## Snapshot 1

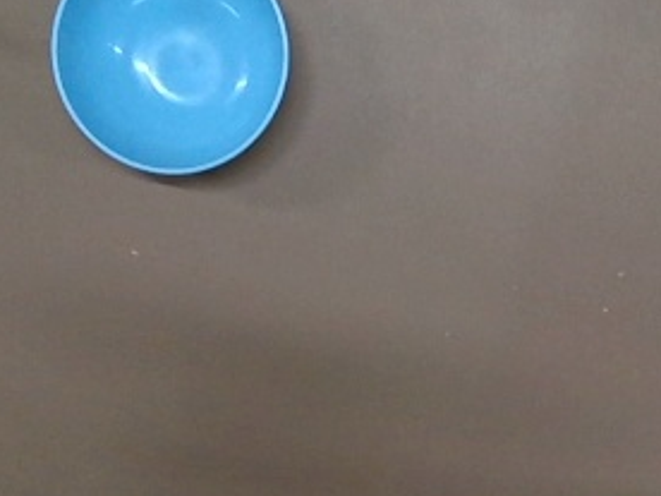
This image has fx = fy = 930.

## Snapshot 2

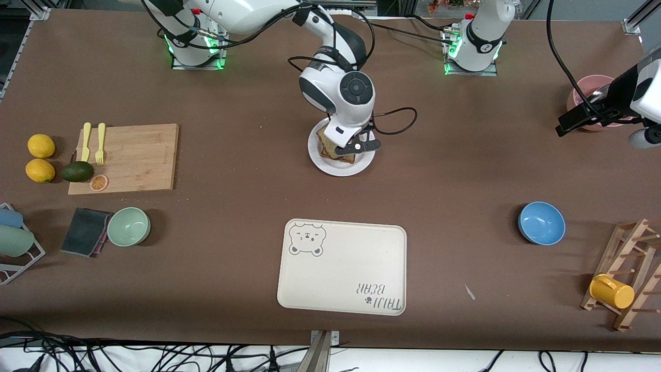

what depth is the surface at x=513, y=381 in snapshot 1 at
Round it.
59 centimeters.
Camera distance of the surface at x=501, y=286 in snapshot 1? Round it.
58 centimeters.
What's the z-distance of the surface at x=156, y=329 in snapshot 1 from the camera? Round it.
60 centimeters.
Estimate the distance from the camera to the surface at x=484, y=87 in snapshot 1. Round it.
57 centimeters.
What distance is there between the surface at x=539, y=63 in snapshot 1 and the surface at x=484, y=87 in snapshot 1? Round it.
4 centimeters.
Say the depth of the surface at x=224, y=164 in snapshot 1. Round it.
59 centimeters.
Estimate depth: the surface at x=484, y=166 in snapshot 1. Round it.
57 centimeters.
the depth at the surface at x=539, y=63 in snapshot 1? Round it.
57 centimeters.
